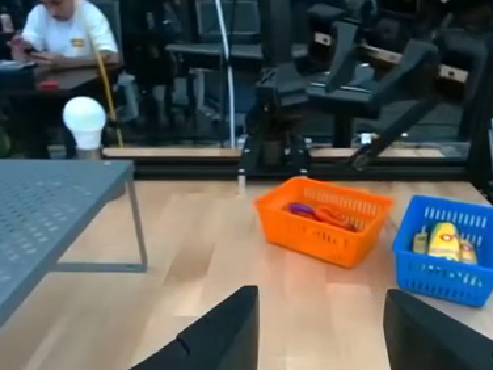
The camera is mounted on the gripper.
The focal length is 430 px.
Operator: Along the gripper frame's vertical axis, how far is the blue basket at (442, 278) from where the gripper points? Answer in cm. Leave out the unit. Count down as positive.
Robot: 14.0
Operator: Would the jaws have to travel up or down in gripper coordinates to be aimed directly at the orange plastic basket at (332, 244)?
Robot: down
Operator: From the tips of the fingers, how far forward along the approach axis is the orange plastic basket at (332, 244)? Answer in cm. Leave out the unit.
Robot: 37.3
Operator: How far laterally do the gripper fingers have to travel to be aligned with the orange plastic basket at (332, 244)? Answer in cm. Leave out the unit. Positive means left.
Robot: -5.2
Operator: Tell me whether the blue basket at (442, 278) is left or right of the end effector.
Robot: right
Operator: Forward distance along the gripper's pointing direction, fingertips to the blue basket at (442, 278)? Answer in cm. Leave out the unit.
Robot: 29.6
